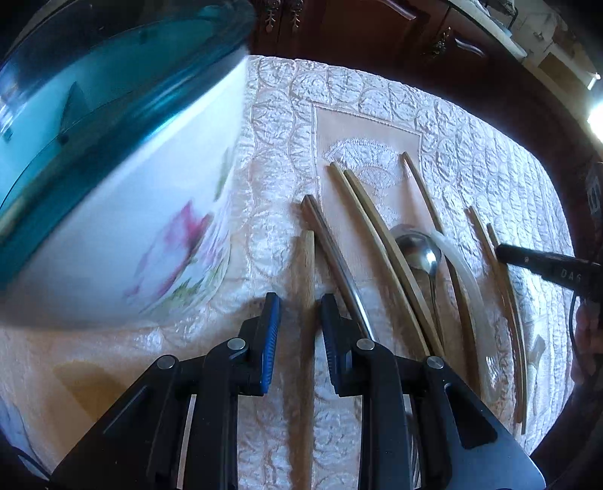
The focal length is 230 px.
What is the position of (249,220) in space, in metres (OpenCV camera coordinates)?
(-0.031, -0.017, 0.142)

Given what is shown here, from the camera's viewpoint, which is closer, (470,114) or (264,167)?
(264,167)

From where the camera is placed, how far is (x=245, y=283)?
12.7cm

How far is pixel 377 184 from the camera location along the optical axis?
168 mm

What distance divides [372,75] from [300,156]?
0.112 meters

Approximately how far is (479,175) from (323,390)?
25.7cm

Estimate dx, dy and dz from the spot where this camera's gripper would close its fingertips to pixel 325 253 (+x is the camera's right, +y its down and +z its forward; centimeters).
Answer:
(1.6, -3.1, 0.7)

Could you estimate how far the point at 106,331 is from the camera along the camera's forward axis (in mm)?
98

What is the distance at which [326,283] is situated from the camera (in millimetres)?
134

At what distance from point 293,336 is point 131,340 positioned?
96 millimetres

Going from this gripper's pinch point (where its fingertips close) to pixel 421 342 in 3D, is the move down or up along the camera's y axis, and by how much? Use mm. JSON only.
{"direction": "down", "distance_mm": 23}

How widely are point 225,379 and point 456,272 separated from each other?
0.168m

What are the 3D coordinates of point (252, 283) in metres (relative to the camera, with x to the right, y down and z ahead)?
(-0.026, 0.020, 0.128)

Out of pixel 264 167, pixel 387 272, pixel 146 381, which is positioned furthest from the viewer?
pixel 264 167

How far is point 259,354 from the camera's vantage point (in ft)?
0.250

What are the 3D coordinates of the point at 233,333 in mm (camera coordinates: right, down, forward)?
(-35, 46, 115)

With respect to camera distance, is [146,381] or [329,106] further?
[329,106]

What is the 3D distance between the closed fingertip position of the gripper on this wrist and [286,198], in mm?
70

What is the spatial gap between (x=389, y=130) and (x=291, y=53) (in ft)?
1.363

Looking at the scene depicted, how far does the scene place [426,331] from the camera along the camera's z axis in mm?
125

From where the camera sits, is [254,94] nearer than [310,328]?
No

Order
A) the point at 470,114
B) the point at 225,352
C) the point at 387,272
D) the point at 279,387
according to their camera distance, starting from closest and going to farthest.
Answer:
1. the point at 225,352
2. the point at 279,387
3. the point at 387,272
4. the point at 470,114

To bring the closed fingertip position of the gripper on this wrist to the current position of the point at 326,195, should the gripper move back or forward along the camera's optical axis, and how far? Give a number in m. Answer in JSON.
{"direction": "forward", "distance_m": 0.027}

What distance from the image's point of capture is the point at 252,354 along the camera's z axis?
0.077m

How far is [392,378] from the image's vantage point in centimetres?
6.2

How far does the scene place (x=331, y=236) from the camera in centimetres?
13.9

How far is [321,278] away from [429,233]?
92mm
